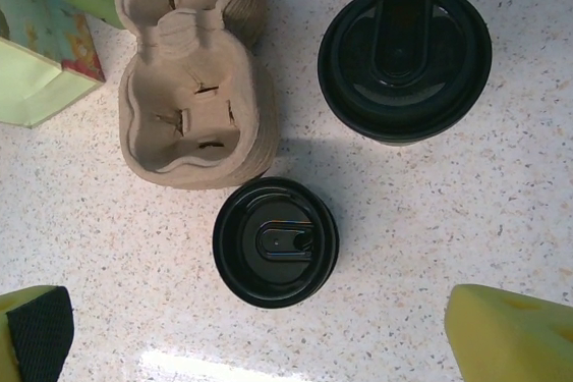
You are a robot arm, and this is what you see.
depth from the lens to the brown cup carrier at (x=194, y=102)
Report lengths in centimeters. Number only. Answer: 32.0
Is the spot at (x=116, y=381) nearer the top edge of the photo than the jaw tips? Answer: no
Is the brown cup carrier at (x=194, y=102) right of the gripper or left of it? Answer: left
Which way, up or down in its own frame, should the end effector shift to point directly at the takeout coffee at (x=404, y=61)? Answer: up
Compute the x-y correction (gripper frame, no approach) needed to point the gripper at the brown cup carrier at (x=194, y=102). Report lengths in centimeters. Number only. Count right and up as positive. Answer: -4.6, -3.0
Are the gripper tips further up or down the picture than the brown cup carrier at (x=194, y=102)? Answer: down
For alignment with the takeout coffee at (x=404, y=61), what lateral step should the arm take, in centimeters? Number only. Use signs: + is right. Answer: 7.8
